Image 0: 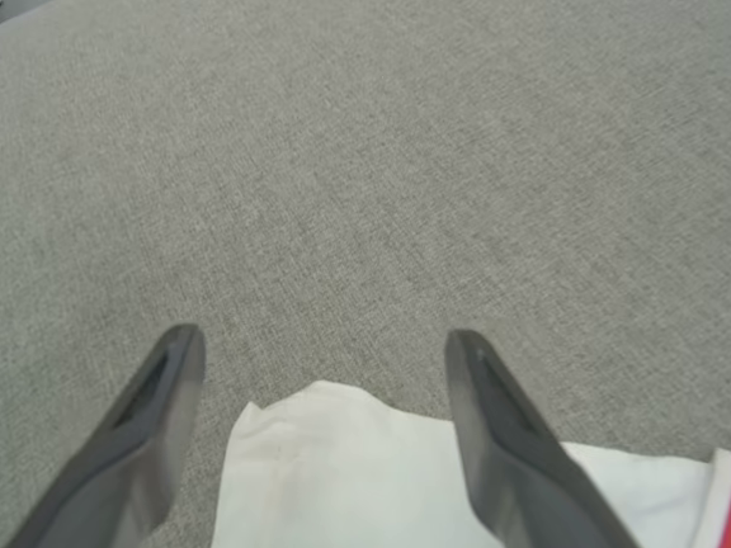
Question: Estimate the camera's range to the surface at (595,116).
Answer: ~234 mm

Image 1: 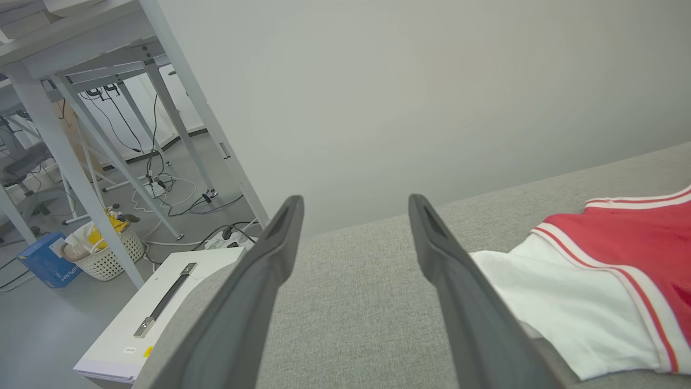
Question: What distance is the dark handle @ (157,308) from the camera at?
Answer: ~583 mm

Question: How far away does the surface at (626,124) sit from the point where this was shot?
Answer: ~495 mm

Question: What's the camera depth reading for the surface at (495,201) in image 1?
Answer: ~323 mm

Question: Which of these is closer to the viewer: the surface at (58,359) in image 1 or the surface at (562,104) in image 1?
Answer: the surface at (562,104) in image 1

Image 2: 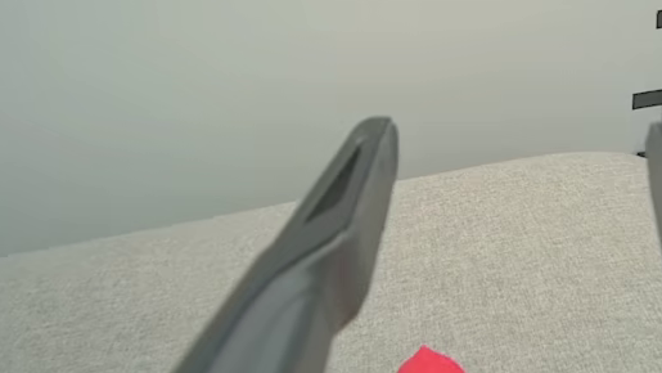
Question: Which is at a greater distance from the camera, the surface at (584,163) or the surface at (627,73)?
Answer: the surface at (627,73)

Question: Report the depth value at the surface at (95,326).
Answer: ~395 mm

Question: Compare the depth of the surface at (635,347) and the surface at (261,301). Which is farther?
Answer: the surface at (635,347)

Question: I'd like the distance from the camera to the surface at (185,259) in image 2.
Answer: ~436 mm

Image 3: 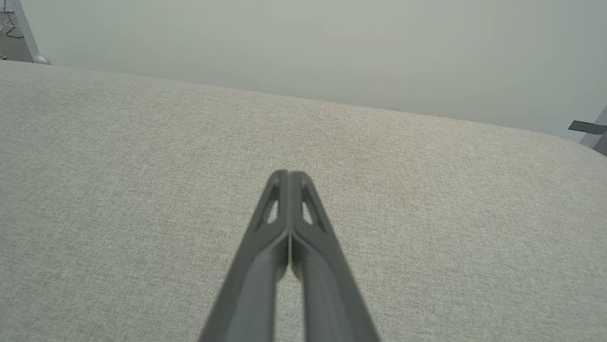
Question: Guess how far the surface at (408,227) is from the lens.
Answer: ~283 mm

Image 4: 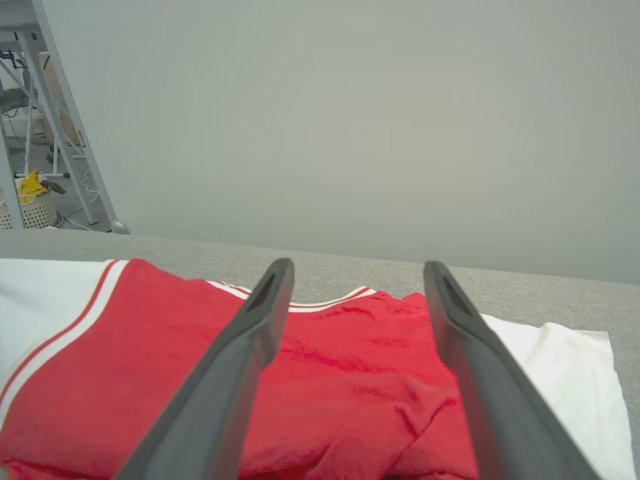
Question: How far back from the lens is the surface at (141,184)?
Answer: ~734 mm

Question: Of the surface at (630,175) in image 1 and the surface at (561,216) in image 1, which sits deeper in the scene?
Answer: the surface at (630,175) in image 1

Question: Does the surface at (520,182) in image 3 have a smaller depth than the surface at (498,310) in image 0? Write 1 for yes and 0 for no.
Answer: 0

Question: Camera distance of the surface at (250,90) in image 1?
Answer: ~463 mm

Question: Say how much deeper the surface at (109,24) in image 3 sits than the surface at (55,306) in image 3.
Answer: ~431 mm

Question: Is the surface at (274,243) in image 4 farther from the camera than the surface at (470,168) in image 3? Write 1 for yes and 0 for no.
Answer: 1

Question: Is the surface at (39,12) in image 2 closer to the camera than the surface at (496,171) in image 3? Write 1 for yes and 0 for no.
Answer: 0

